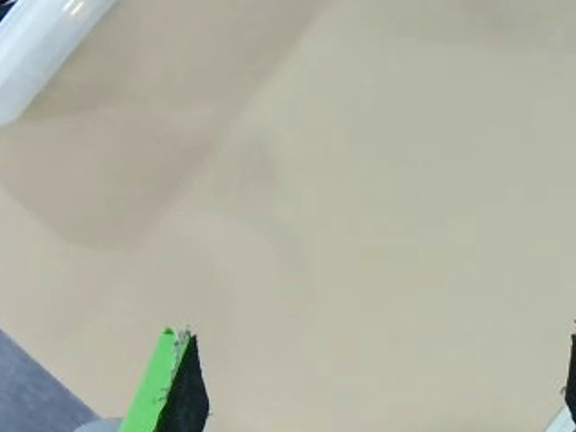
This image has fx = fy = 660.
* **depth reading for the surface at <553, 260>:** 39cm
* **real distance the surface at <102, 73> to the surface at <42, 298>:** 15cm
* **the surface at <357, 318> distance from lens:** 39cm
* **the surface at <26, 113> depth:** 40cm
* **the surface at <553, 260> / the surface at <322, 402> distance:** 17cm
